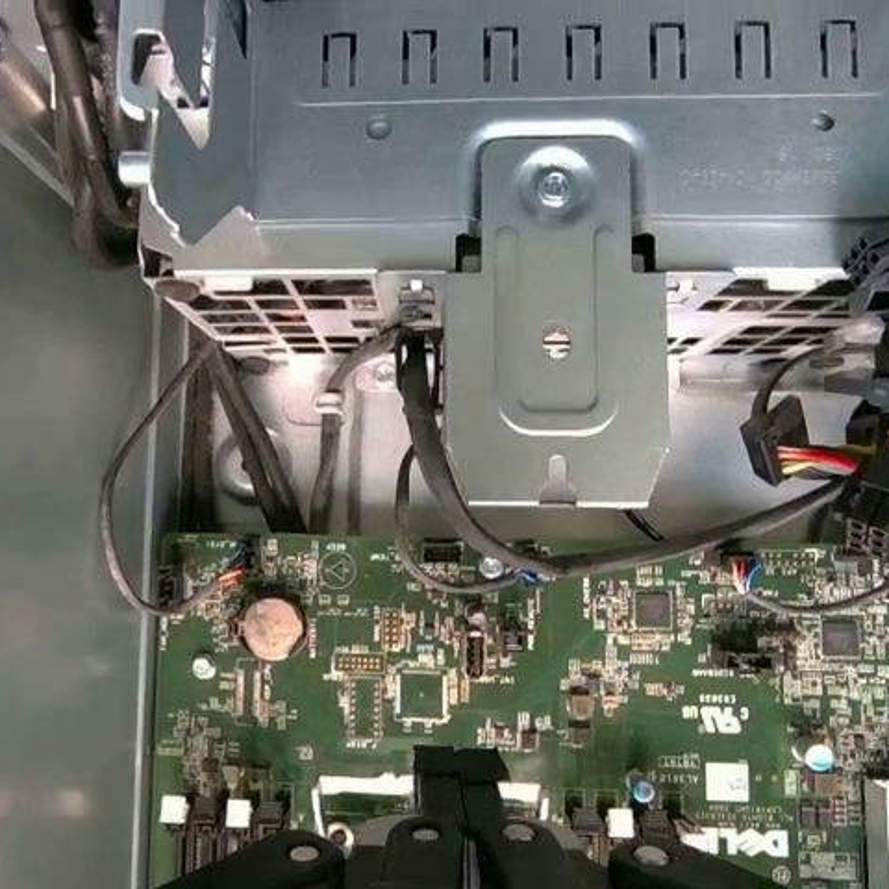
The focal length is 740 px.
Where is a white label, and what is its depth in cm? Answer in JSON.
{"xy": [726, 841], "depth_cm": 22.6}
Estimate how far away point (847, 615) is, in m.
0.230
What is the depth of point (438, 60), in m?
0.170
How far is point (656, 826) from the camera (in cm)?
21.2
